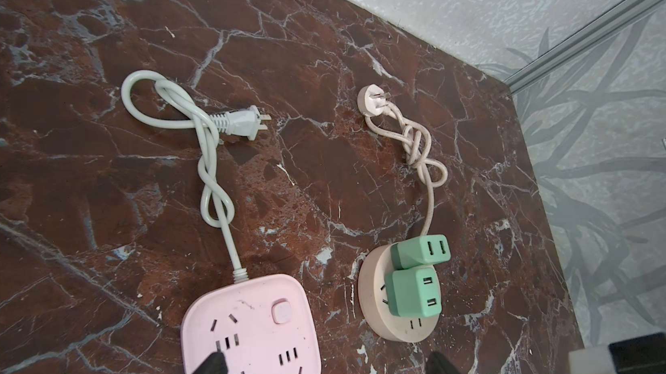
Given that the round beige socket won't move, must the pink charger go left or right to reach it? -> right
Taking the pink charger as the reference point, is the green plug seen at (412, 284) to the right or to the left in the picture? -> right
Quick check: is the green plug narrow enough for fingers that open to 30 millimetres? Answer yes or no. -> no
